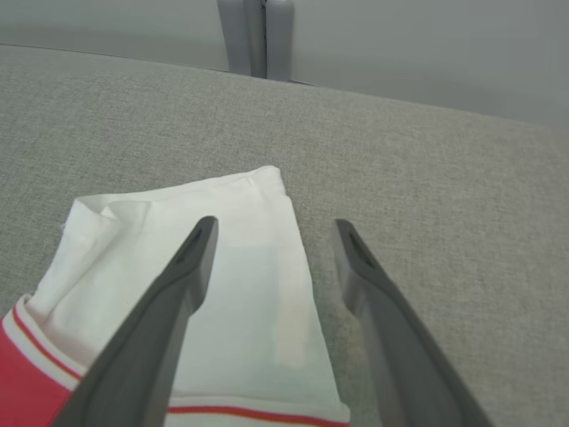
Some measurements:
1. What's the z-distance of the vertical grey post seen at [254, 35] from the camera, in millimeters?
434 millimeters.
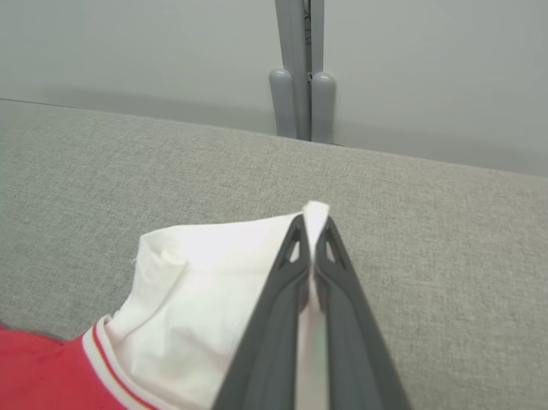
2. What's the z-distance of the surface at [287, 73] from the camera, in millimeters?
460 millimeters.
